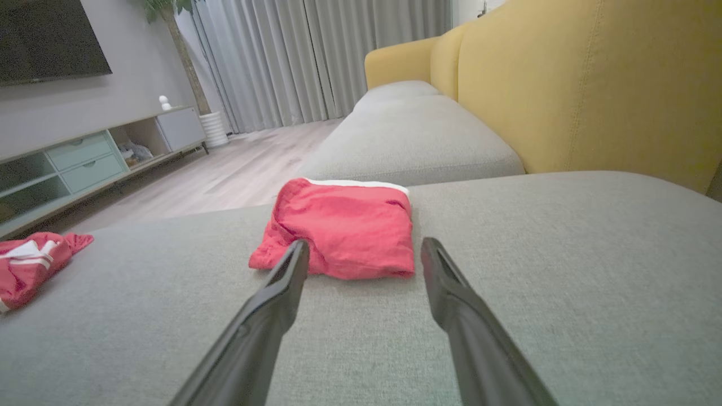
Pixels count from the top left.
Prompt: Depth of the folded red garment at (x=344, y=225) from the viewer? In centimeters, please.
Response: 26.2

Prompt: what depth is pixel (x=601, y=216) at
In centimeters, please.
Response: 28.6

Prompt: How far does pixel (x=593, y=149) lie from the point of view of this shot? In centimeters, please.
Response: 48.7

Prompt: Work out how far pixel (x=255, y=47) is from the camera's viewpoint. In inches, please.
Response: 129.7

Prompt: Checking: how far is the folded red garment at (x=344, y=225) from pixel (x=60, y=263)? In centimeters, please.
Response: 43.6

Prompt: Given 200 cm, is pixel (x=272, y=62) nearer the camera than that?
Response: no

